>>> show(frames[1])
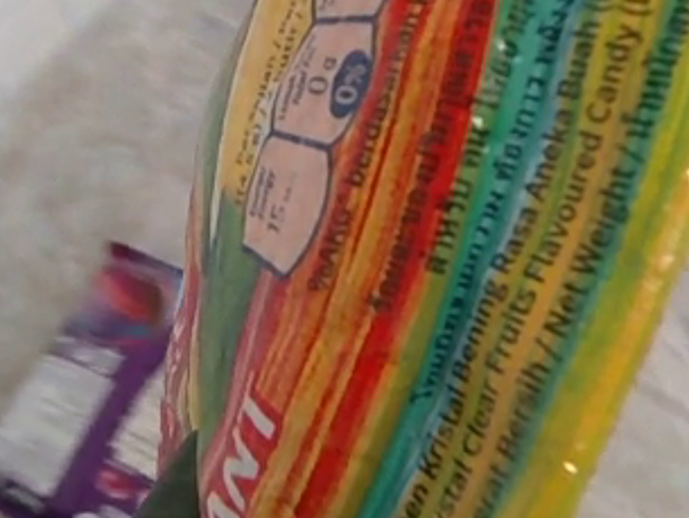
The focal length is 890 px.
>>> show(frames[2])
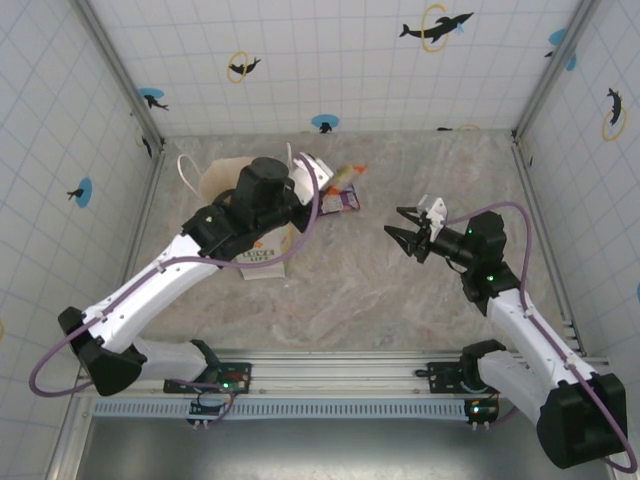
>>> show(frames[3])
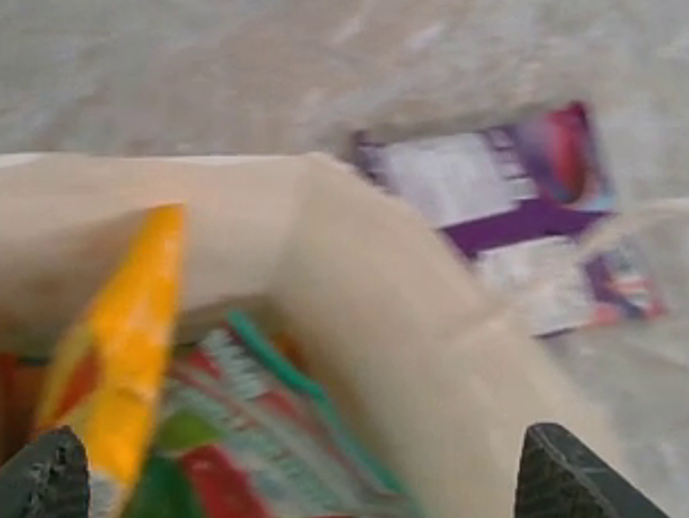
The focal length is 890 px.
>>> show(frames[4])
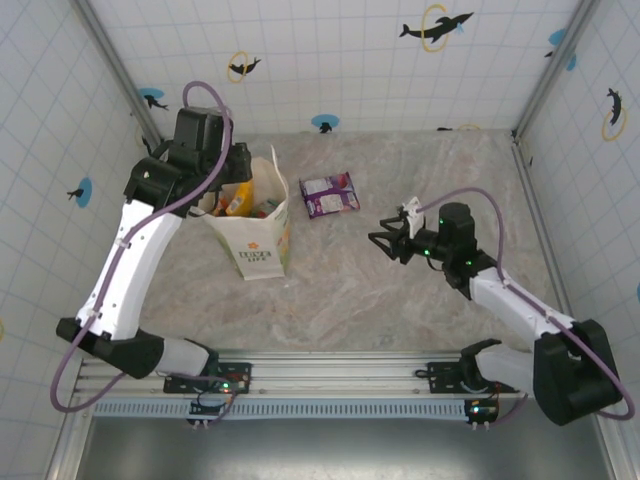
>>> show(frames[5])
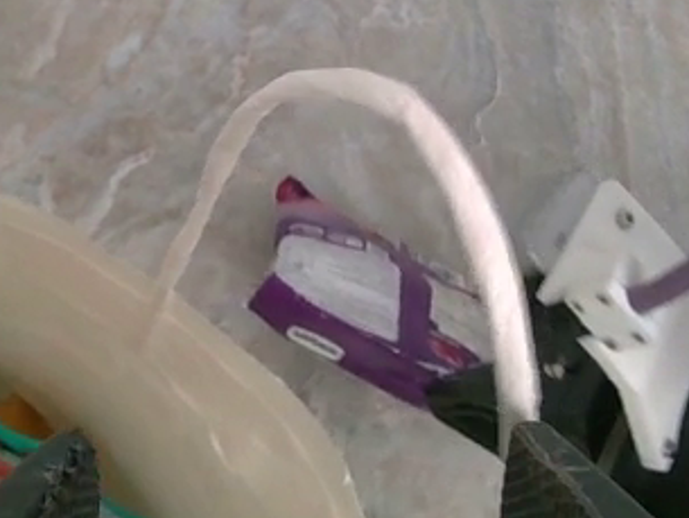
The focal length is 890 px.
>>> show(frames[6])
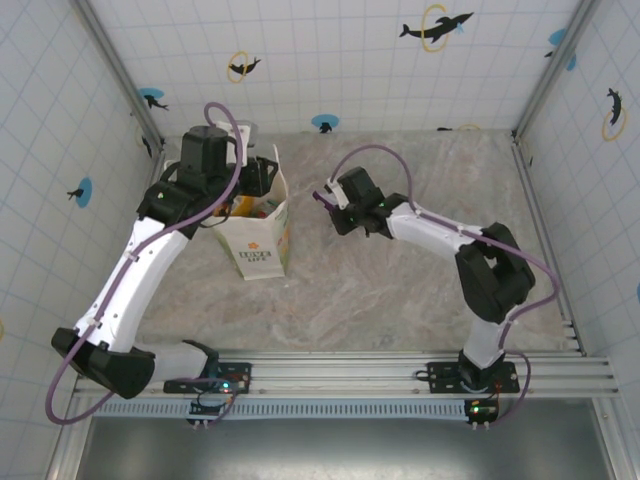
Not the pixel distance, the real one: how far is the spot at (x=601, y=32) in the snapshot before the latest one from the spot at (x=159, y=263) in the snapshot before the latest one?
14.6 inches
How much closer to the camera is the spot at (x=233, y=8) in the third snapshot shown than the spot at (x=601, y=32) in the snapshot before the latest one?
4.2 inches
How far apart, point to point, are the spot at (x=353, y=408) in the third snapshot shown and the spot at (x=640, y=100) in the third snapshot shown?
12.7 inches
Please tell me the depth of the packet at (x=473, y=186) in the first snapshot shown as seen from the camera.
2.4 inches
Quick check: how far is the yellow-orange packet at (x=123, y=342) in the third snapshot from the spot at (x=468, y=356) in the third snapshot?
4.0 inches
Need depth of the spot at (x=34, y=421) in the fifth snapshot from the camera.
13.3 inches
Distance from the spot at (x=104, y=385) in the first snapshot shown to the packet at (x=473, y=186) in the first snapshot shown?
16.1 inches
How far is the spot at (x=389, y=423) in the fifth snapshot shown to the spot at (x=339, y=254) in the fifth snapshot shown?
4.4 inches
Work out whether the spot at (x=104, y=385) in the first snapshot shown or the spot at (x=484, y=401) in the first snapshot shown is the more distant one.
The spot at (x=104, y=385) in the first snapshot shown
